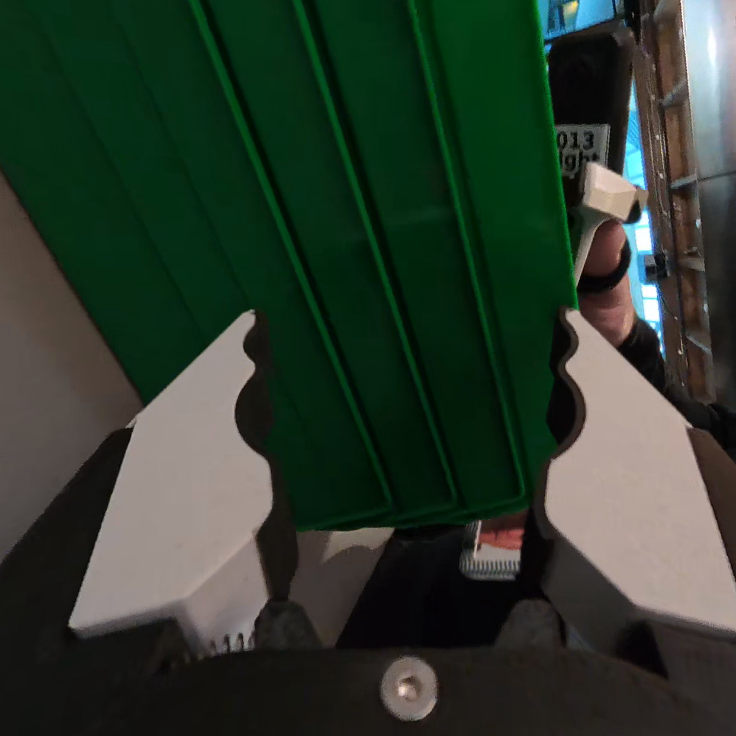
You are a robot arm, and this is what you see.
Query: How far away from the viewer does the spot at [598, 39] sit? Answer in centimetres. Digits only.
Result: 24.4
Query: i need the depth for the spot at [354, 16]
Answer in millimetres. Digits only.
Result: 121
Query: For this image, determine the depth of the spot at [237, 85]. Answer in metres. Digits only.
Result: 0.133
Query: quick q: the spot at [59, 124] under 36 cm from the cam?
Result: Yes.
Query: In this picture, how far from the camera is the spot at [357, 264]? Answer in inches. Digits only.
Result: 6.2
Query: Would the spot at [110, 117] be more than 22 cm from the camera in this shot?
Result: No.
